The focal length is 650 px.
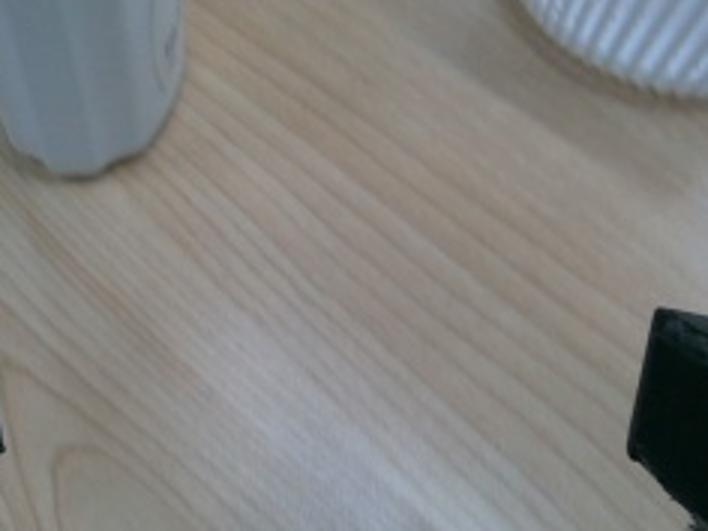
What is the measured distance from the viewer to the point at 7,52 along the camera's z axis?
15.8 cm

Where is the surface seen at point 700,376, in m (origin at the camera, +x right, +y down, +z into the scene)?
(0.039, 0.013, 0.080)

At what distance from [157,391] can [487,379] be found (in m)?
0.081

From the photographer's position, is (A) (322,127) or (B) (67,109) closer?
(B) (67,109)

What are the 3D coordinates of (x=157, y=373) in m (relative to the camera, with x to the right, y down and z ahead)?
(-0.048, 0.027, 0.155)

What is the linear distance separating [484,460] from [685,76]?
5.73 inches

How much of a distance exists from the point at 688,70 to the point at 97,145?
18.3 cm

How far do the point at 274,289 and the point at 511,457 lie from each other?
0.071 metres

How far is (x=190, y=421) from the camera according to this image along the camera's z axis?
0.149 metres

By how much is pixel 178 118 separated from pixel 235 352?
0.287 ft

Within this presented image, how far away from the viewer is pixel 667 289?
0.628ft

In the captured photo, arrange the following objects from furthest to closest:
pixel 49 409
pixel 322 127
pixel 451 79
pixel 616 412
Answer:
pixel 451 79, pixel 322 127, pixel 616 412, pixel 49 409

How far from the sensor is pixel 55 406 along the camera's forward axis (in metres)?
0.146

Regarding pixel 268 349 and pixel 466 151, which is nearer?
pixel 268 349

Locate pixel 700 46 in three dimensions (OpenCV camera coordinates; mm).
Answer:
(103, -66, 216)

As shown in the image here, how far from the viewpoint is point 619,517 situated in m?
0.152

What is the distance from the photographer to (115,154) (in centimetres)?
18.8

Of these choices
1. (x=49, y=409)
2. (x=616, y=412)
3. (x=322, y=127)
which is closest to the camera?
(x=49, y=409)

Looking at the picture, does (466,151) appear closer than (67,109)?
No

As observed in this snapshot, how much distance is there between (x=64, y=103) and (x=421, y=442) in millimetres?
129

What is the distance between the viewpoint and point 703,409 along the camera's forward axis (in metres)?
0.080

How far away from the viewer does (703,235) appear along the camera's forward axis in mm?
205

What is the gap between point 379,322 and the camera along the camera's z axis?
0.172 m
